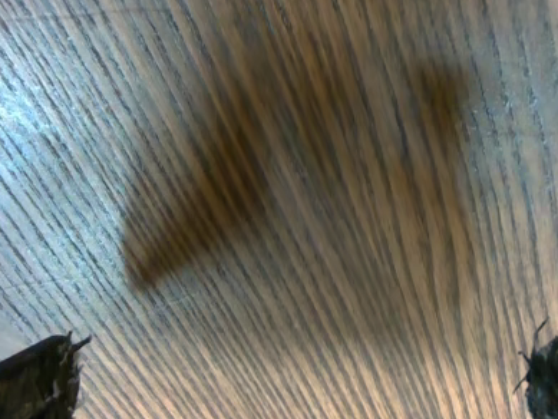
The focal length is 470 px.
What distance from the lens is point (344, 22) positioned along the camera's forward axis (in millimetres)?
87

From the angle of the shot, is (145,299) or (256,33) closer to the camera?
(256,33)

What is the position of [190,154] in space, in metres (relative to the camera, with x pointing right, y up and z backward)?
(-0.019, 0.012, -0.100)

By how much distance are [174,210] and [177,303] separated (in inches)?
1.00

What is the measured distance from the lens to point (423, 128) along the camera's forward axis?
0.095 metres

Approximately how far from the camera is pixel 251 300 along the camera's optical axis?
11.6 centimetres

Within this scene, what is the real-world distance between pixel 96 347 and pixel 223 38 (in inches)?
3.32

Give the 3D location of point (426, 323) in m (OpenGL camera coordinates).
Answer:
(0.038, -0.029, -0.117)

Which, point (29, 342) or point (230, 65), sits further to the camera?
point (29, 342)

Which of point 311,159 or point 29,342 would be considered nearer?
point 311,159

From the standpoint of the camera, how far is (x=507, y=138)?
96mm

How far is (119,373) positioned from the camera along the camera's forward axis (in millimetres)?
127

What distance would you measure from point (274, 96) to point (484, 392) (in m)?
0.100

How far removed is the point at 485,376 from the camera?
125 mm

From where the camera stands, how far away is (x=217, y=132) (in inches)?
3.84

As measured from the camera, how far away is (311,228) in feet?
0.350

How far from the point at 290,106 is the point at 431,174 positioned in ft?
0.111

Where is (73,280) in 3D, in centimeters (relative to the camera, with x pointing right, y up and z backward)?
(-4.9, -1.7, -11.4)

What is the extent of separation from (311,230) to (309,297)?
19 mm

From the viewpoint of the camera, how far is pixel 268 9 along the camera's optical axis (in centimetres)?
8.7
